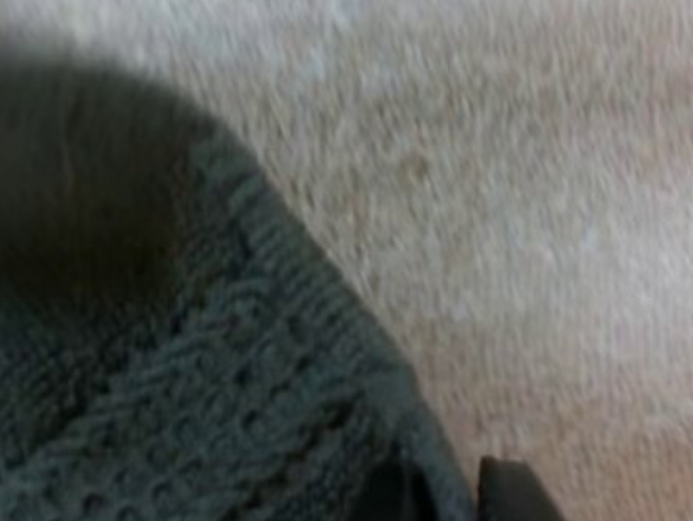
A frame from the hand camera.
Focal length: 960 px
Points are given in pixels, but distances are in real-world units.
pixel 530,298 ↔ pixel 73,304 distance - 92 mm.
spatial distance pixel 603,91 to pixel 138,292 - 110 mm.
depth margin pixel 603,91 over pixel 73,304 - 42 mm.
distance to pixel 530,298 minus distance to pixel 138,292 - 32 mm.
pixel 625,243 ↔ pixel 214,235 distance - 91 mm.
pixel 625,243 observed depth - 208 mm.
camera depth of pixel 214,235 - 174 mm.
